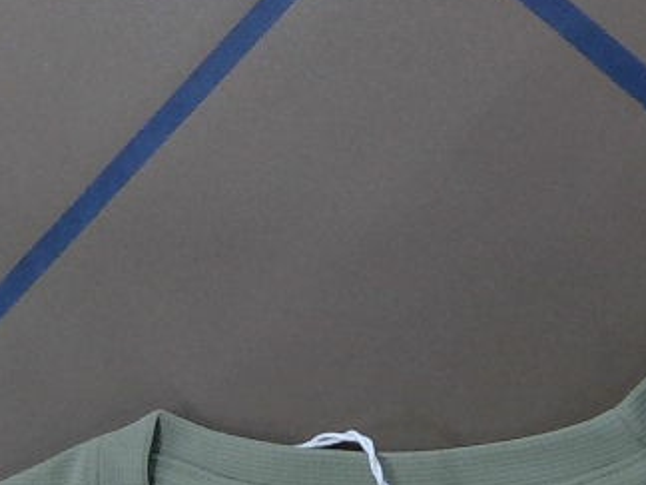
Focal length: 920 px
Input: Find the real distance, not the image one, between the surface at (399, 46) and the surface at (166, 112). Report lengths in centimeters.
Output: Close to 8.5 cm.
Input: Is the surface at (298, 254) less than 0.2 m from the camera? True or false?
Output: False
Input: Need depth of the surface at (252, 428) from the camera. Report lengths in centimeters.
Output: Close to 30.6 cm.
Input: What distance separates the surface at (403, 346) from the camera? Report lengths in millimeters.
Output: The surface at (403, 346) sits about 299 mm away.
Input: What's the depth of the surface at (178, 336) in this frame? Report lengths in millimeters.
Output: The camera is 314 mm from the surface at (178, 336).
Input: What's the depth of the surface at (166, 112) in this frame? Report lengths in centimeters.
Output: It's about 32.7 cm away.
